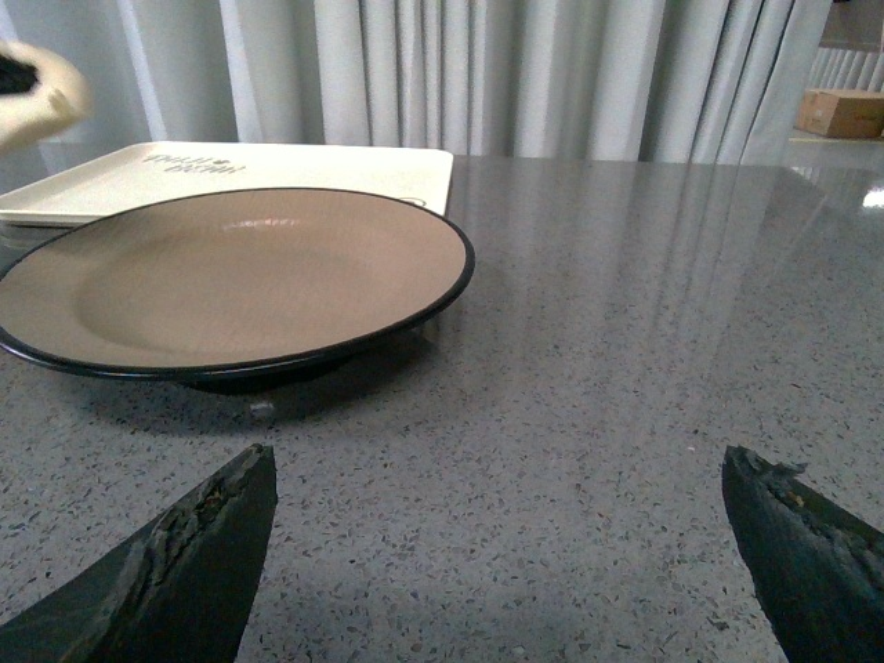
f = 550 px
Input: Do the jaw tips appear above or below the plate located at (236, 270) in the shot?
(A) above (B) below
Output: B
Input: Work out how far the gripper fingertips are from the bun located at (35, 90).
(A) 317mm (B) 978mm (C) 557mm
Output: A
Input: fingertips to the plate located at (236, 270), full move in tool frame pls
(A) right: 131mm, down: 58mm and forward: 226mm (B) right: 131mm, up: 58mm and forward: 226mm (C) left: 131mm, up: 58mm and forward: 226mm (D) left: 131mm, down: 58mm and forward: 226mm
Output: D
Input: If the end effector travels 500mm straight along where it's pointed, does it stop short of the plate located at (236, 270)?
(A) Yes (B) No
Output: B
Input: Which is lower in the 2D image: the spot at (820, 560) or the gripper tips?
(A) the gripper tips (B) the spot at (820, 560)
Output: B
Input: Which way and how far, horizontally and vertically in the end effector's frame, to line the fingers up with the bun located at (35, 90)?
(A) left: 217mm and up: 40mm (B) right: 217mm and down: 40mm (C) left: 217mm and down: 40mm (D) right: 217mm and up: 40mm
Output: A
